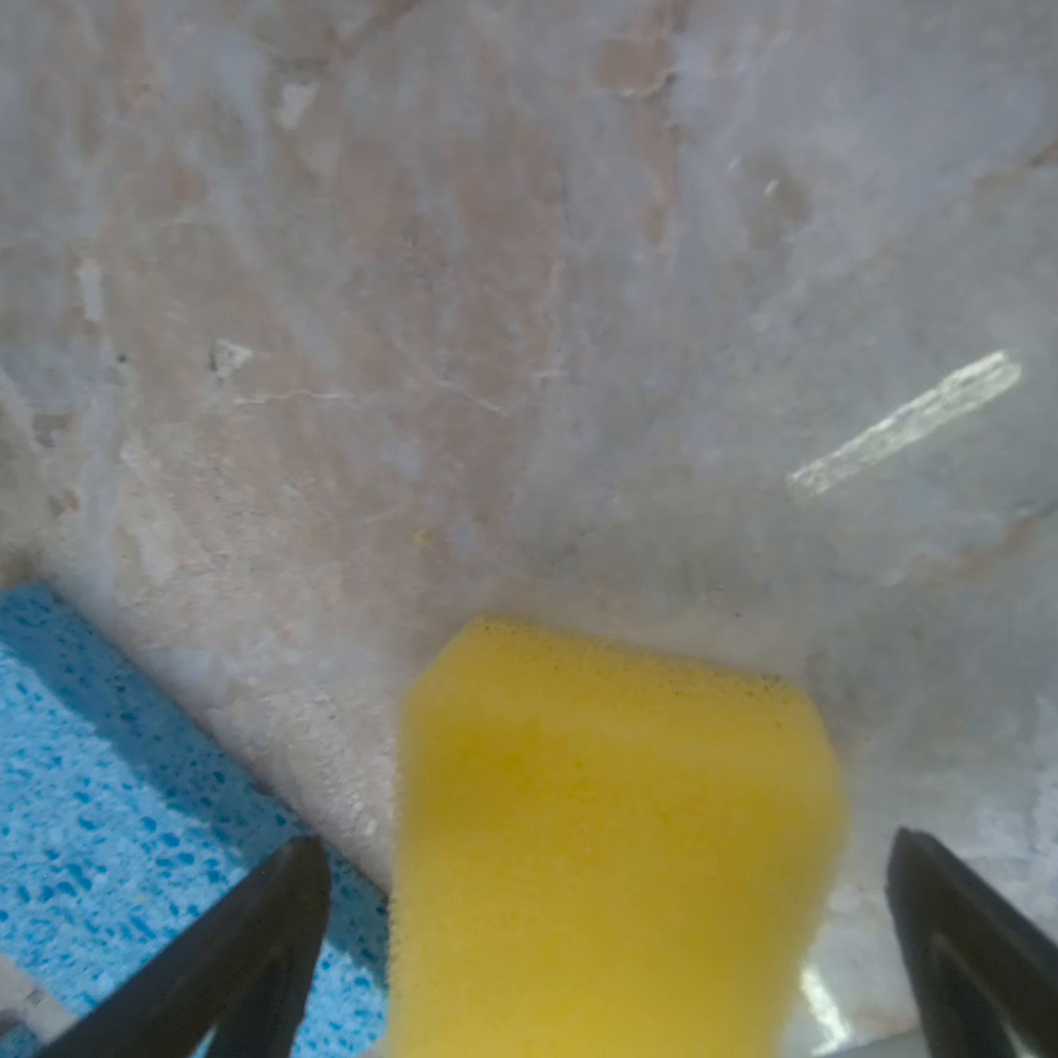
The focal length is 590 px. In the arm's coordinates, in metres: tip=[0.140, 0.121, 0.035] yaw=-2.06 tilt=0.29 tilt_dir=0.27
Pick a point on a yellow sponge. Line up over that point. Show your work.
Yellow sponge: pixel (611, 824)
Where the gripper would land: (601, 868)
Error right in the picture: about 0.002 m
Error up in the picture: about 0.009 m
Picture right, in the arm's axes = (cos(yaw), sin(yaw)) = (cos(-2.06), sin(-2.06)) = (-0.470, -0.883)
Picture up, in the arm's axes = (-sin(yaw), cos(yaw)) = (0.883, -0.470)
Move = error right * picture right + error up * picture up = 0.002 * (-0.470, -0.883) + 0.009 * (0.883, -0.470) = (0.007, -0.006) m
Goal = tip + move = (0.140, 0.121) + (0.007, -0.006) = (0.147, 0.115) m
Distance to move = sqrt(0.007^2 + (-0.006)^2) = 0.009 m
Already lined up (within 0.02 m)? 0.009 < 0.02, so yes
